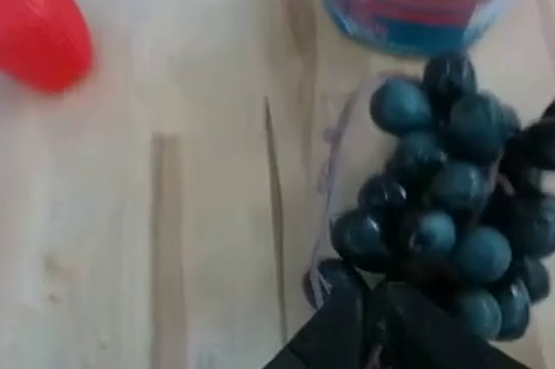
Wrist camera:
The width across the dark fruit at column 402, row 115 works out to 1.7 cm.
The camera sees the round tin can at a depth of 16.9 cm.
